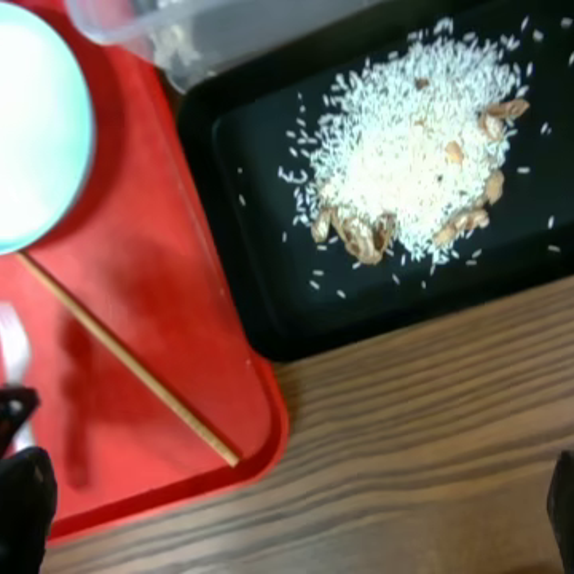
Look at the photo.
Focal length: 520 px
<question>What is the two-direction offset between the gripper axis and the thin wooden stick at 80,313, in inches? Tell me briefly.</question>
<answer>Go 6.7 inches to the left and 4.4 inches down.</answer>
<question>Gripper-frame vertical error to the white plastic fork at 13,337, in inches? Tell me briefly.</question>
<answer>Shift 5.3 inches down.</answer>
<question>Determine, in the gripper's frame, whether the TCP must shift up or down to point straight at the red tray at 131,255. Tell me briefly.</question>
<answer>Move the gripper down.</answer>
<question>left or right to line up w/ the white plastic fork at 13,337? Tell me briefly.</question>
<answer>Left, no doubt.</answer>
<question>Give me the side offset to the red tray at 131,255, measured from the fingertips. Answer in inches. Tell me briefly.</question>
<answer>5.0 inches to the left, roughly.</answer>
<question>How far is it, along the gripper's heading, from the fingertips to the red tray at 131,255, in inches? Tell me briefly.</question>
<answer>Estimated 11.3 inches.</answer>
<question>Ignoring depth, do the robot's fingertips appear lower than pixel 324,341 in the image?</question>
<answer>Yes.</answer>
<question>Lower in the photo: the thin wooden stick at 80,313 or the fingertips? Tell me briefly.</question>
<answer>The fingertips are lower in the photo.</answer>
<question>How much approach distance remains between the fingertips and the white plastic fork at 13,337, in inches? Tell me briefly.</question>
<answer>Roughly 10.9 inches.</answer>
